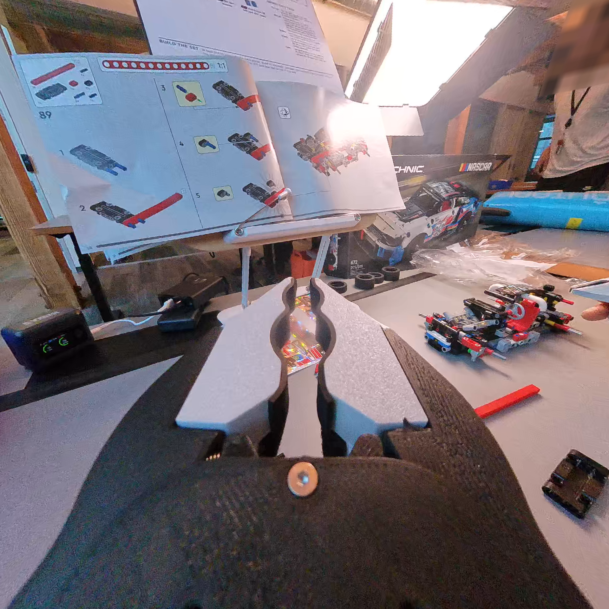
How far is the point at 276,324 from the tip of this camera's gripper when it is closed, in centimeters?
6.0

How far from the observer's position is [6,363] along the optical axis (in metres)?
0.355

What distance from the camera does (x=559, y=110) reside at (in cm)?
124.2

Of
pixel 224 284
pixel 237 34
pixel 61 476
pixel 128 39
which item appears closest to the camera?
pixel 61 476

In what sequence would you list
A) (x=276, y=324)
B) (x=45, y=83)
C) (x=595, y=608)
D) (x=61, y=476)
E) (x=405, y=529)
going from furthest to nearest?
(x=45, y=83), (x=61, y=476), (x=595, y=608), (x=276, y=324), (x=405, y=529)

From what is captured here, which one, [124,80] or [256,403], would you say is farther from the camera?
[124,80]

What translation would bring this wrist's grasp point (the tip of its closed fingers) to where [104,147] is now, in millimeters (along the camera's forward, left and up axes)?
(106, 202, 144)

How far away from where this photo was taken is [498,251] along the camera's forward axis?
21.42 inches

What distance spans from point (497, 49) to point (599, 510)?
2.196 feet

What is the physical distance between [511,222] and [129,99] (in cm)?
119.7

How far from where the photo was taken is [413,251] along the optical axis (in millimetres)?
646

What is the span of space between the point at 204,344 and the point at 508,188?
13.542ft

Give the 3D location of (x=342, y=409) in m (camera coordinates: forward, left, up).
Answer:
(0.068, -0.010, -0.028)

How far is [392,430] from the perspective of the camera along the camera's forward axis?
0.208 ft

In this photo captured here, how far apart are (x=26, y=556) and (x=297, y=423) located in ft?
0.663

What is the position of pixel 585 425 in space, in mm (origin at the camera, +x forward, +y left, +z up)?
(245, -270, -116)

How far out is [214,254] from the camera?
140.76 inches

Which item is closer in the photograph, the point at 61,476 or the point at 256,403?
the point at 256,403

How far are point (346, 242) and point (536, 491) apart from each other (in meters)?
0.490

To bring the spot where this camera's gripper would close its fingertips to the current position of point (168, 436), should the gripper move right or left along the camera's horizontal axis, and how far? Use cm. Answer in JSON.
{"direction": "left", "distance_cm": 3.2}

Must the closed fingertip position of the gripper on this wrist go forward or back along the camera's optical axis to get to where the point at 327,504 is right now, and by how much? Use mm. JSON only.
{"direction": "back", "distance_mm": 106}

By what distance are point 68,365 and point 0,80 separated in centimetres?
364.4

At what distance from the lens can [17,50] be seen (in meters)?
2.324

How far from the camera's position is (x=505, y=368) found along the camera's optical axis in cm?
32.0

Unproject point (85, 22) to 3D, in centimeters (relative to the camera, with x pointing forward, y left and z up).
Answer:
(248.7, 212.9, 274.3)

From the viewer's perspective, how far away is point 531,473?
20.7cm

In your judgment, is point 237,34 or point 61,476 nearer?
point 61,476
